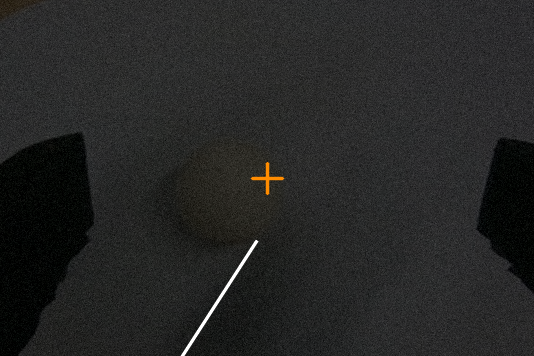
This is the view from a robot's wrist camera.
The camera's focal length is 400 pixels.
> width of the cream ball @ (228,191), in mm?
40
